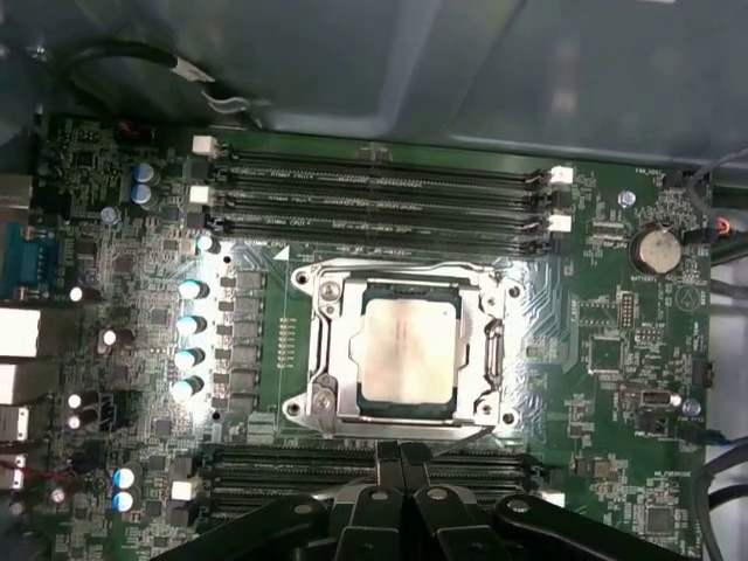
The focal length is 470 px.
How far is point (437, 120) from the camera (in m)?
0.186
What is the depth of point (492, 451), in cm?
20.4
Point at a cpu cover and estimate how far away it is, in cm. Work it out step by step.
Pixel: (340, 350)
Endpoints: (309, 345), (503, 355)
Size in the image = sqrt((503 - 309)**2 + (355 - 345)**2) = 194 px
True size ~ 8.3 cm
Distance = focal length * true size / size in the image = 470 * 8.3 / 194 = 20.1 cm
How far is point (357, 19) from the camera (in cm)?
12.6
